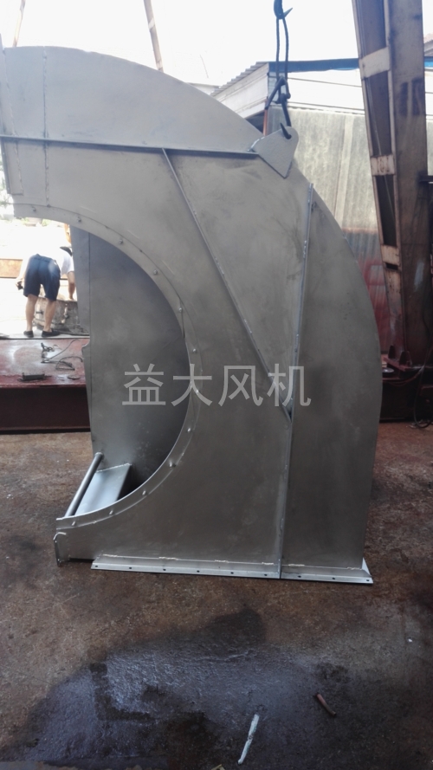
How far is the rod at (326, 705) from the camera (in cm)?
183.2
